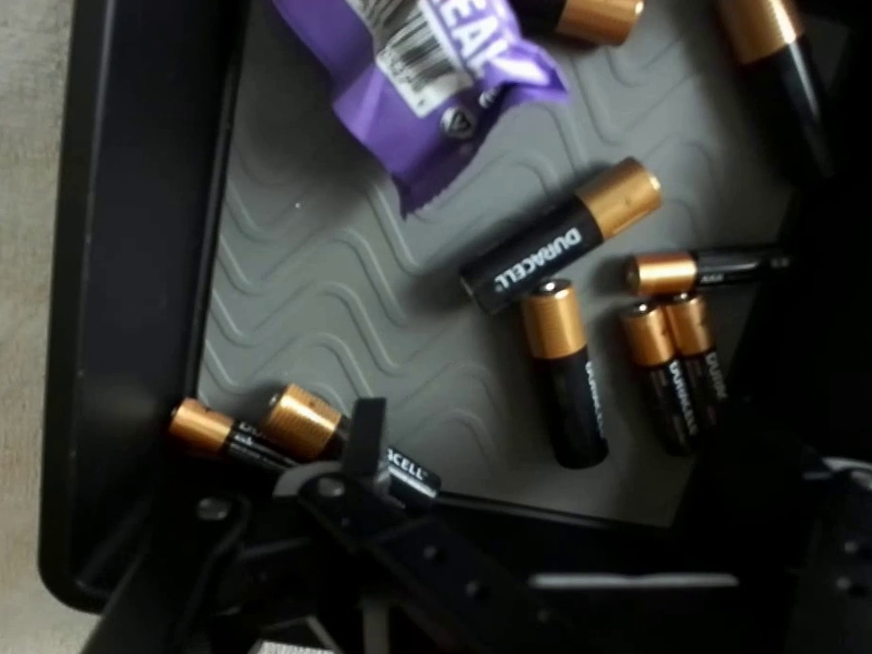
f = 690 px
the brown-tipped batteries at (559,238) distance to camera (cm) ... 15.7
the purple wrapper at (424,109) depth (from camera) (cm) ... 13.6
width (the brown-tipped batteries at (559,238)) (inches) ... 0.5
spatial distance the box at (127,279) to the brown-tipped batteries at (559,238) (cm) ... 9.2
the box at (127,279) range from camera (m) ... 0.136
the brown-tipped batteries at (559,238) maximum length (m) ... 0.049
